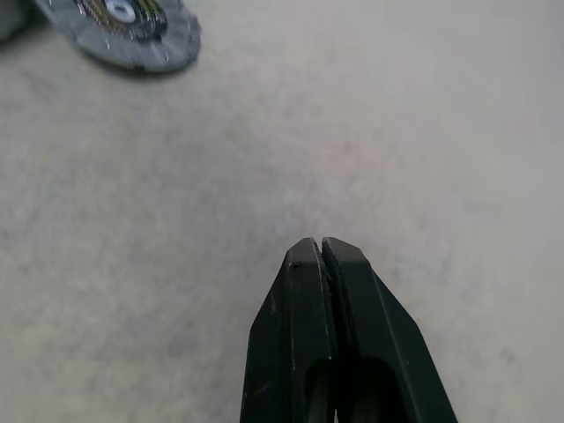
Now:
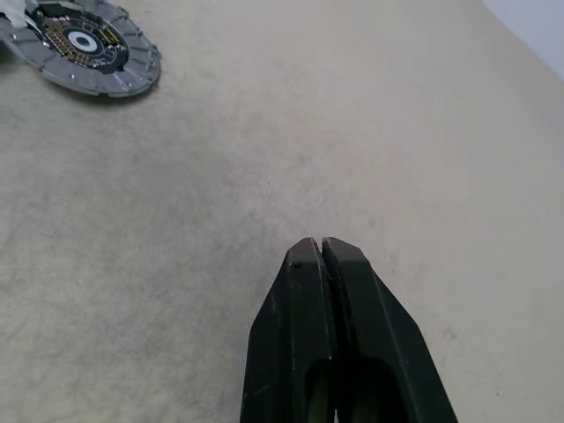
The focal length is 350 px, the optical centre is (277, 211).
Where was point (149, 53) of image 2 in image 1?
[189, 26]
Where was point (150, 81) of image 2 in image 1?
[188, 56]
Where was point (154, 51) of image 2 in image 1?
[194, 24]
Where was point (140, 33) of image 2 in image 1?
[181, 5]
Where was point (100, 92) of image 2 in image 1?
[136, 66]
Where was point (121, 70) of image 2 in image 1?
[158, 43]
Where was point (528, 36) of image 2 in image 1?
out of view
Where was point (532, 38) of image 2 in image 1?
out of view
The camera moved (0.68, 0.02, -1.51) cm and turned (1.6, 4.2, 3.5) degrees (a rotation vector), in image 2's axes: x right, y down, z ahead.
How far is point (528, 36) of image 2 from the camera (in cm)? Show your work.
In image 1: out of view, so can't triangulate
Depth: about 52.5 cm
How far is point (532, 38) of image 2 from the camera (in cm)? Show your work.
In image 1: out of view, so can't triangulate
Depth: about 52.3 cm
